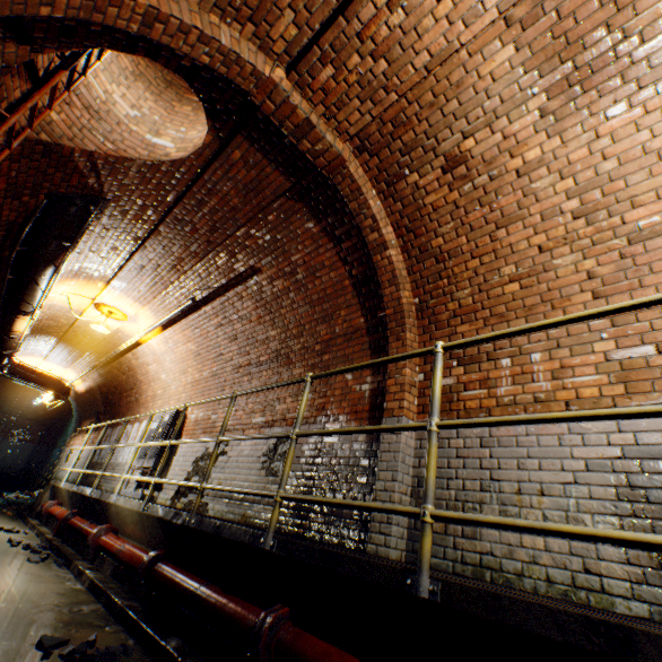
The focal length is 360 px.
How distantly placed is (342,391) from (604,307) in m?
3.46

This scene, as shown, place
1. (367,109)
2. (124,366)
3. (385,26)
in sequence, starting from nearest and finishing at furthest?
(385,26)
(367,109)
(124,366)

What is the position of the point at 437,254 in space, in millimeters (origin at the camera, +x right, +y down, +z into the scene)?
(1205, -849, 4093)

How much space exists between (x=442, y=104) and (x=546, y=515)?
3.65 metres

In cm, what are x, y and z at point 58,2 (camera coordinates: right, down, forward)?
(-173, -208, 240)

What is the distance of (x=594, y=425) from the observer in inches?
104

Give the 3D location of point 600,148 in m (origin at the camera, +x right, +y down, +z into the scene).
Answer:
(2.23, -1.50, 3.01)

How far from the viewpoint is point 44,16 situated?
2.42 m

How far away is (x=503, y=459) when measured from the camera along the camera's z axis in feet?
9.83

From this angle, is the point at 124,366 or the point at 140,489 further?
the point at 124,366

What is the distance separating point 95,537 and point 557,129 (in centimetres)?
697

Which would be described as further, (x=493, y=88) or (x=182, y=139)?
(x=182, y=139)

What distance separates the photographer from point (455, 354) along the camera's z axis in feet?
12.4

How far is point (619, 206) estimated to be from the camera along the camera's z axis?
2978 mm

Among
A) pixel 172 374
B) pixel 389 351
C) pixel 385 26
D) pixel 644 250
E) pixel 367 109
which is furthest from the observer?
pixel 172 374

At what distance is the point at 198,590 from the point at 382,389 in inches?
104

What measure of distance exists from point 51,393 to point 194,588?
14714mm

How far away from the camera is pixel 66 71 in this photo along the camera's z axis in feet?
11.0

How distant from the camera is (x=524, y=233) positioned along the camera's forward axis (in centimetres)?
348

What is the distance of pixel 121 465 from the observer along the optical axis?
9.92 metres

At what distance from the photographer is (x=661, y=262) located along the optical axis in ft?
9.06

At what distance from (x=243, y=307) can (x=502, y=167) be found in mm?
4687

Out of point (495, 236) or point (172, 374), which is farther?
point (172, 374)
